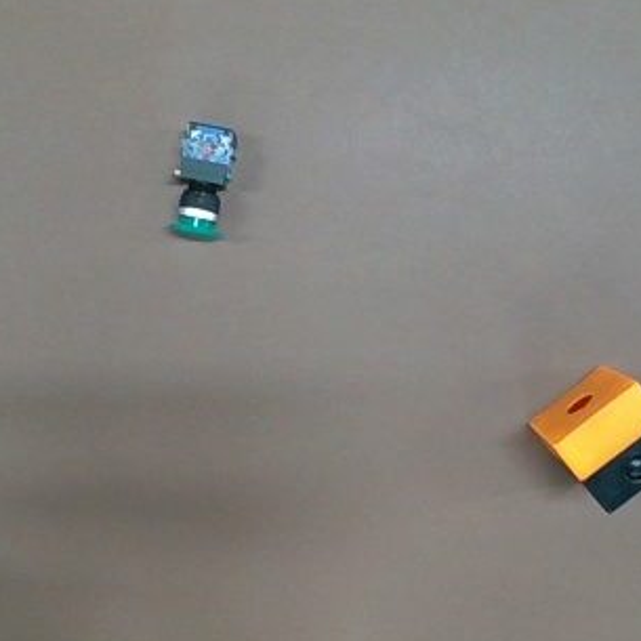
> Determine the physical width of the orange block. I need it in centimeters. Number only.
7.1
> The orange block — depth in centimeters? Number only.
54.8
